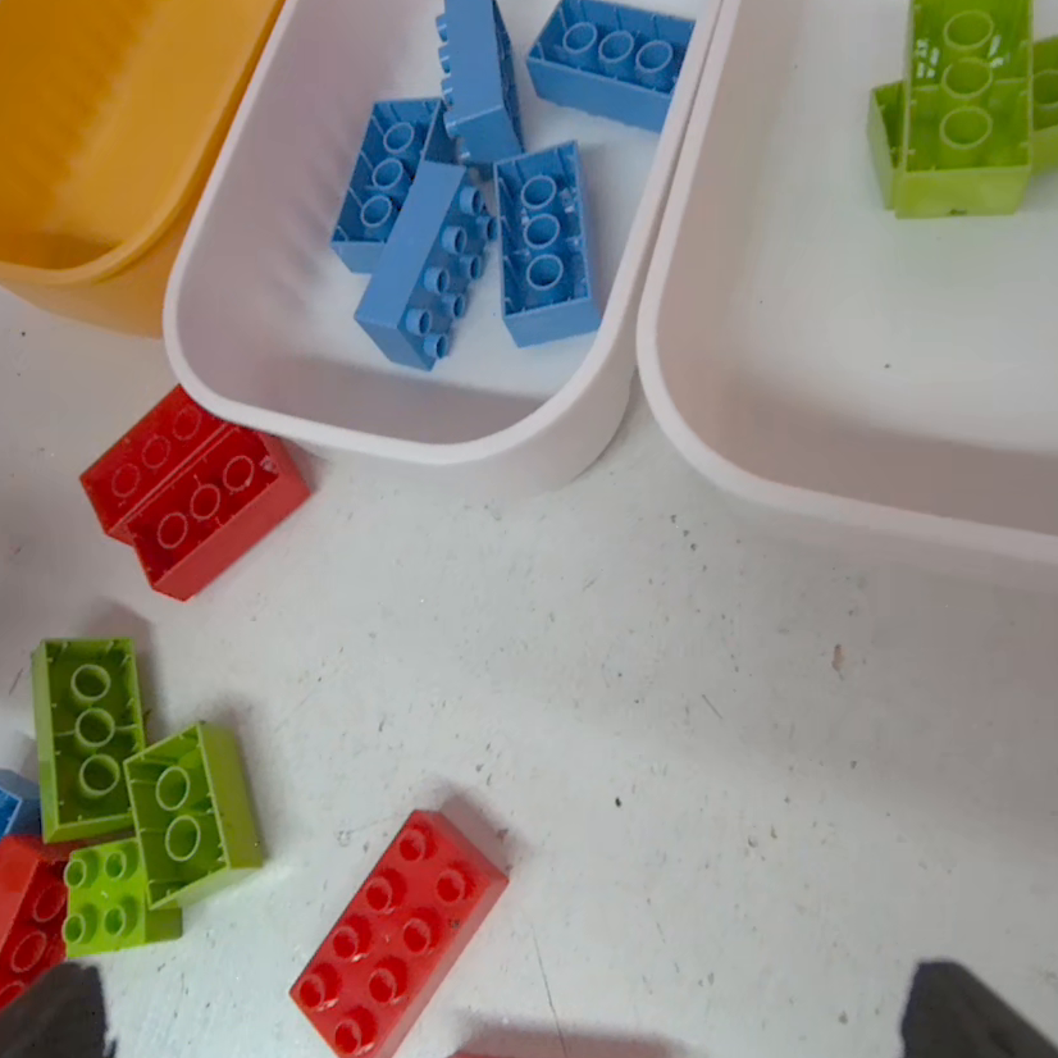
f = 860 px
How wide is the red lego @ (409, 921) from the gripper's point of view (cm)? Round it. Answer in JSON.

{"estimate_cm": 3}

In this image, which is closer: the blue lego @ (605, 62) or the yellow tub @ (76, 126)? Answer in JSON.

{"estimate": "blue lego"}

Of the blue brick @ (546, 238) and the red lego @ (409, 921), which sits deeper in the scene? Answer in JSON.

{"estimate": "blue brick"}

